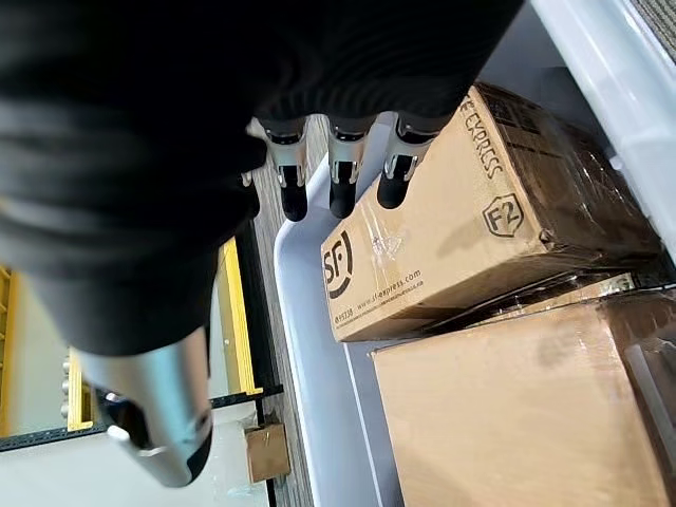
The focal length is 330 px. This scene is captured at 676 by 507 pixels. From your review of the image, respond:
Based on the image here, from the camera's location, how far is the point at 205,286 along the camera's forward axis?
0.065m

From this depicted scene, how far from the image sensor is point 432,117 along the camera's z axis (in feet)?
0.313

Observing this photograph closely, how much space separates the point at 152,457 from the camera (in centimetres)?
7.5

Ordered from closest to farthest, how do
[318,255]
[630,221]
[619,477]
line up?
1. [619,477]
2. [630,221]
3. [318,255]

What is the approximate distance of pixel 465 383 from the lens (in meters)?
0.313

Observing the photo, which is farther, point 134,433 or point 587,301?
point 587,301

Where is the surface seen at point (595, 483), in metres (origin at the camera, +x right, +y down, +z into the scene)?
(0.188, 0.147, 0.228)

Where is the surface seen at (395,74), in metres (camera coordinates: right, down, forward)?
(0.015, -0.041, 0.070)

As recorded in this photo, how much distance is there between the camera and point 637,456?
0.678 ft

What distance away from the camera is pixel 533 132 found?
255mm

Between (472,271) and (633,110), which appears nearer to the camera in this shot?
(633,110)

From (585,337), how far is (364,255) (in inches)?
7.86

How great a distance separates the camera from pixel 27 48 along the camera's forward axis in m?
0.039

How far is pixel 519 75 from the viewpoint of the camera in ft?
0.808

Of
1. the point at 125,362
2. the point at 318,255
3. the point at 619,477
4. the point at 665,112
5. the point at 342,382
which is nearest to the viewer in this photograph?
the point at 125,362

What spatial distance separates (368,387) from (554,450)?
0.224m

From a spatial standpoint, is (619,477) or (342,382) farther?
(342,382)

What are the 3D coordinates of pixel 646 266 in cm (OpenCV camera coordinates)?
(28.9, -0.3, 29.5)

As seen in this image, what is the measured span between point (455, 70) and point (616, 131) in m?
0.116

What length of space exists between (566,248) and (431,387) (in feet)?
0.631

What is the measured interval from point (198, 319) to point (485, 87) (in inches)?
10.70

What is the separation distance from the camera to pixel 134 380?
64 millimetres

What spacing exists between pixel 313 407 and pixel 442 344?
0.179m
